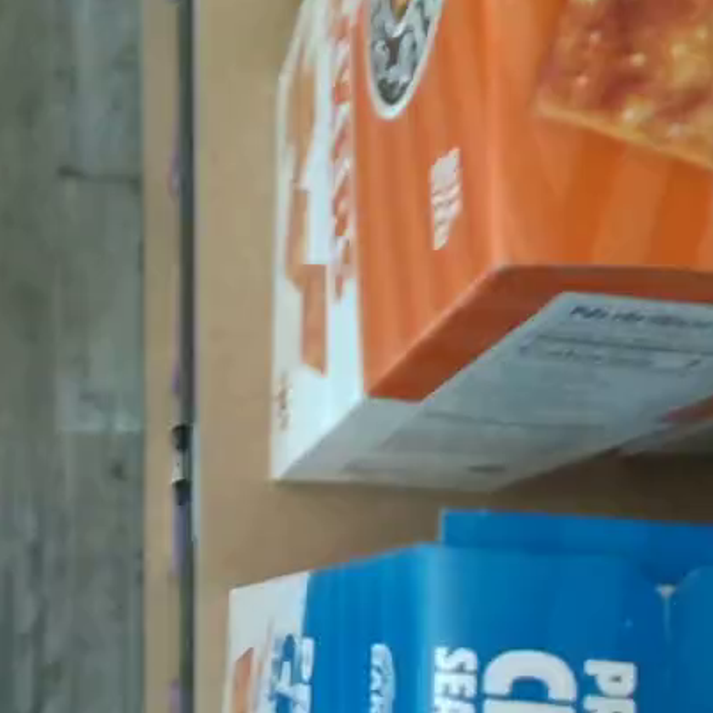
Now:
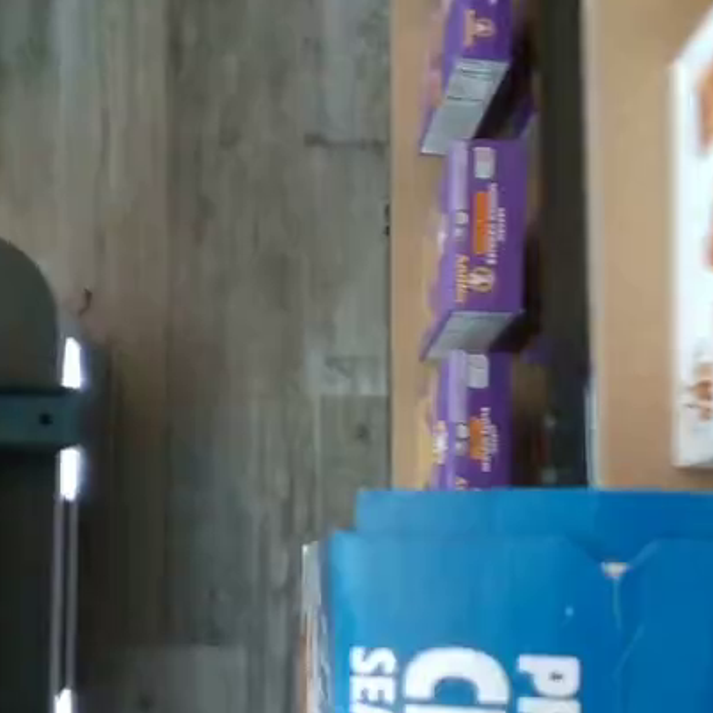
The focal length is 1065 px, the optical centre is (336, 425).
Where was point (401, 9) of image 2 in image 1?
[153, 44]
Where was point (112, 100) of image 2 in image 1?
out of view
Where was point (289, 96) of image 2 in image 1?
[41, 126]
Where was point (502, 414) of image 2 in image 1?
hidden
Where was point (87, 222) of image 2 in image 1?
out of view
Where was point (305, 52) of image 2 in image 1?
[58, 82]
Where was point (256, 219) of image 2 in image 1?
[4, 249]
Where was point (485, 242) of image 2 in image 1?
hidden
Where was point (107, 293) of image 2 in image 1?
out of view
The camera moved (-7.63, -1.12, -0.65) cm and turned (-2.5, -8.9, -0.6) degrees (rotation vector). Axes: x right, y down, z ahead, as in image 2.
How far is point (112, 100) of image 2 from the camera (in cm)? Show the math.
Match in image 1: out of view, so can't triangulate
Depth by eye ≈ 111.0 cm
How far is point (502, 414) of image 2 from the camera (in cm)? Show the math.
Match in image 1: hidden, so can't triangulate
Depth by eye ≈ 80.9 cm
